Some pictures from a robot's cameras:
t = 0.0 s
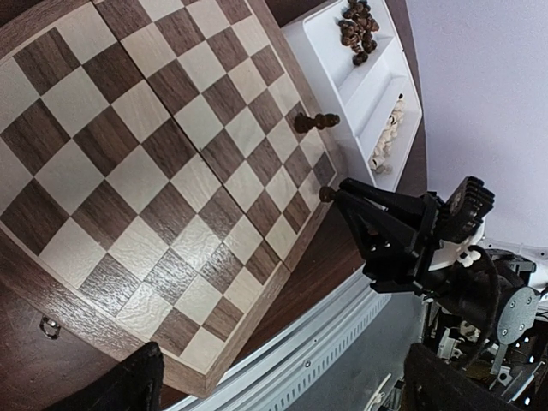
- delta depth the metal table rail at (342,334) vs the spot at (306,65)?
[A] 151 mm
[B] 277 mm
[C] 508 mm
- A
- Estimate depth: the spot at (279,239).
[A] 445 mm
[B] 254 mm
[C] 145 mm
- B
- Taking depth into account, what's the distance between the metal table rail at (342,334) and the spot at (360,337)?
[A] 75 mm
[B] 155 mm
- A
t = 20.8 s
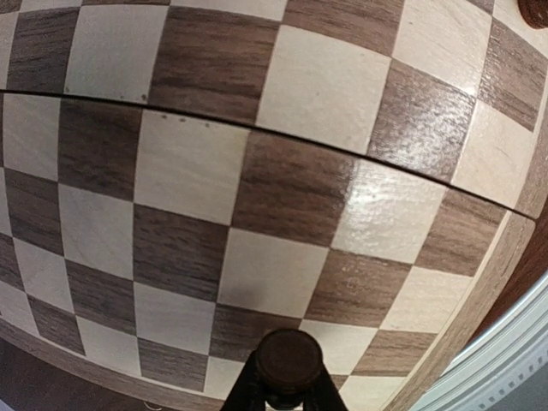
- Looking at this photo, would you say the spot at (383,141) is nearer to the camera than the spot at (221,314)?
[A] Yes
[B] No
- A
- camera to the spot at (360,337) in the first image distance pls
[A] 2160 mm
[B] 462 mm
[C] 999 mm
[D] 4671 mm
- B
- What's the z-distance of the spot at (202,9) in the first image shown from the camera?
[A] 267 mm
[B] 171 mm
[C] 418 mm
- B
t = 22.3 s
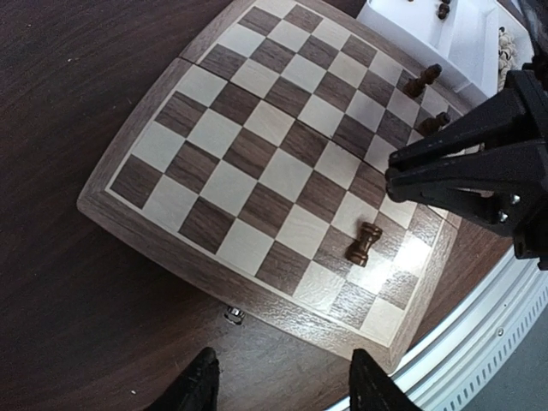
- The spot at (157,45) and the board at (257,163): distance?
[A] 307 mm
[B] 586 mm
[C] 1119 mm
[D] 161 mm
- D
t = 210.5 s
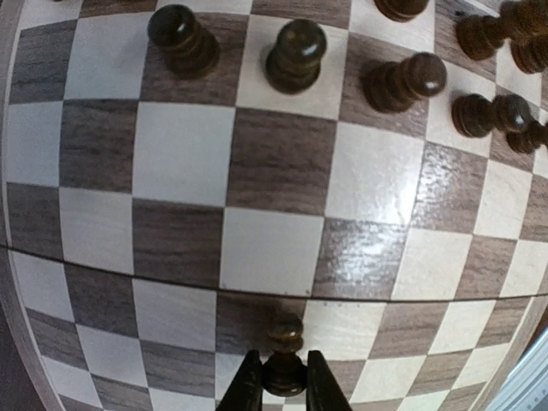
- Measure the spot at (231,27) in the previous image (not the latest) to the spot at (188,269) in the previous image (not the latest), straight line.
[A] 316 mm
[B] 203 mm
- B
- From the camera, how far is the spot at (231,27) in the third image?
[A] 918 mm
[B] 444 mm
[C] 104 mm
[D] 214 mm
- D
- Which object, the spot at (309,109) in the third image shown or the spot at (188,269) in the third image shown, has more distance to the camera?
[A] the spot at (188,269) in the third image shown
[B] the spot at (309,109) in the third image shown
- B
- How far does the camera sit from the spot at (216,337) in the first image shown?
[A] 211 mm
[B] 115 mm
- A
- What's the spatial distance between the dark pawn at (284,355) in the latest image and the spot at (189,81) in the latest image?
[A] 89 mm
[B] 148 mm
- A
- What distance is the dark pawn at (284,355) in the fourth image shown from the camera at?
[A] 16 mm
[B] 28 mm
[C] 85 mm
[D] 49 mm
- C
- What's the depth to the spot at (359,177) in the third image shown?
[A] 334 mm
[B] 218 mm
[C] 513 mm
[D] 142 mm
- B
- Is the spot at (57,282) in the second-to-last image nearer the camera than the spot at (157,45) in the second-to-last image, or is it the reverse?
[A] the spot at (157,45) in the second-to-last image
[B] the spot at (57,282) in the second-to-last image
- B
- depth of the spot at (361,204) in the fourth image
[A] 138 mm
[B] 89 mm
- B
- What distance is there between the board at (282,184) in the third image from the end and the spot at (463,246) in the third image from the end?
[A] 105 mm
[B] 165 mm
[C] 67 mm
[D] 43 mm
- C
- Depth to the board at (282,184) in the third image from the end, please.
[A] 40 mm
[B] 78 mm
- B
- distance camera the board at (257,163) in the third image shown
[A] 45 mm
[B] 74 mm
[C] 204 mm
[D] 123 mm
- C
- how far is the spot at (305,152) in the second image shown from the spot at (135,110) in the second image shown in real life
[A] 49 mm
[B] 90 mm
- A
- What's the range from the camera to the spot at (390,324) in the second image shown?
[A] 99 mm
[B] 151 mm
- A
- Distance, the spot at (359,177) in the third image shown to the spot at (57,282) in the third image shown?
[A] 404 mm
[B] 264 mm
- B
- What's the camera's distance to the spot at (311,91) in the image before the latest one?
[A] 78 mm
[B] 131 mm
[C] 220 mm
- C
